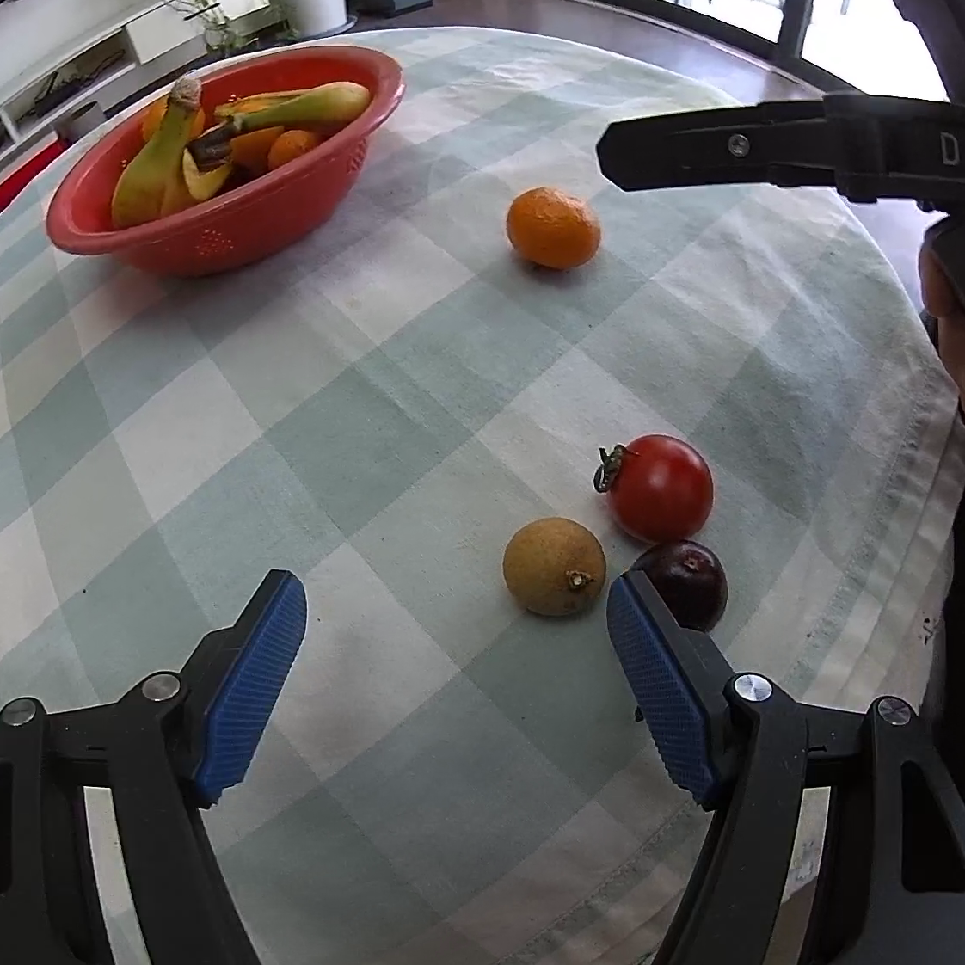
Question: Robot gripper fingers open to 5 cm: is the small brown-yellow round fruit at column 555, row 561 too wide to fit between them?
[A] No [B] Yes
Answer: [A]

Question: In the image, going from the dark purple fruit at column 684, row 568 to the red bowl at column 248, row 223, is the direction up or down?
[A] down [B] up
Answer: [B]

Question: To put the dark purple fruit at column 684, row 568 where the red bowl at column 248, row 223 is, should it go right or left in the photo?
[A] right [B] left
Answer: [B]

